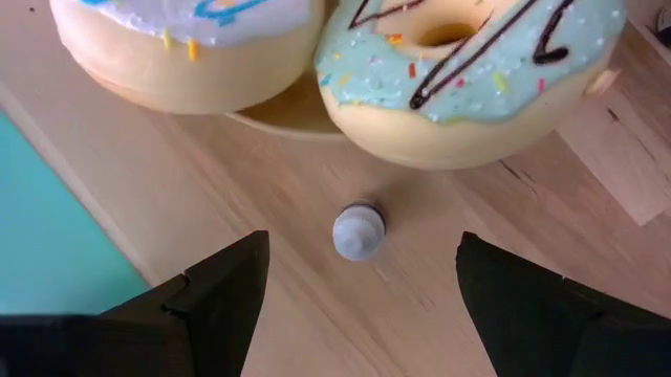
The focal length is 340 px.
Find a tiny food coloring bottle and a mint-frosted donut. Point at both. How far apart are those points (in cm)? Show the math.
Tiny food coloring bottle: at (358, 230), depth ≈ 10.7 cm
Mint-frosted donut: at (468, 72), depth ≈ 7.8 cm
Gap across the image ≈ 4.6 cm
Depth gap = 10.7 - 7.8 = 2.9 cm
Straight-line distance = √(gap across the image² + depth gap²) = √(4.6² + 2.9²) = 5.4 cm
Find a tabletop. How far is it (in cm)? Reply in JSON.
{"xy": [314, 189], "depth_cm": 14.8}
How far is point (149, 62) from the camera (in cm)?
8.7
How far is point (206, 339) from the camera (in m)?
0.06
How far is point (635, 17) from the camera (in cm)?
12.5
